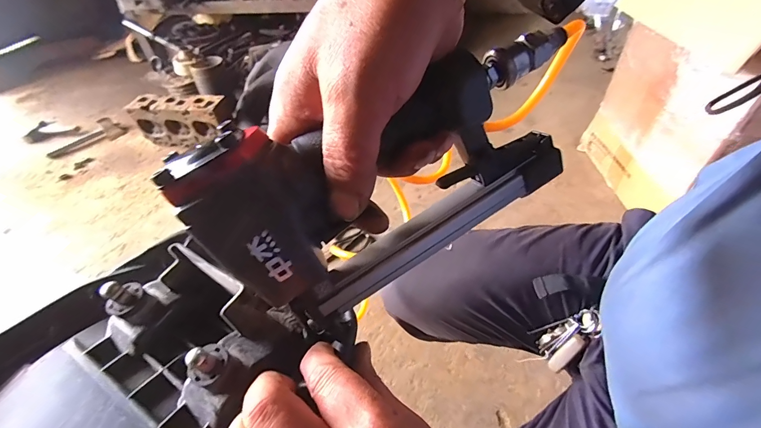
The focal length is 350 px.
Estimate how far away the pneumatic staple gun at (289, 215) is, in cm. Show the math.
Opposite edges: (150, 179), (572, 47)
Physical size ≈ 26.5 cm
Size in the image = √((572 − 150)² + (179 − 47)²) = 442 px
Depth = focal length × physical size ÷ size in the image = 350 × 26.5 ÷ 442 = 21.0 cm
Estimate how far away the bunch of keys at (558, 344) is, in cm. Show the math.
Opposite edges: (523, 360), (601, 327)
Physical size ≈ 11.0 cm
Size in the image = √((601 − 523)² + (360 − 327)²) = 85 px
Depth = focal length × physical size ÷ size in the image = 350 × 11.0 ÷ 85 = 45.3 cm
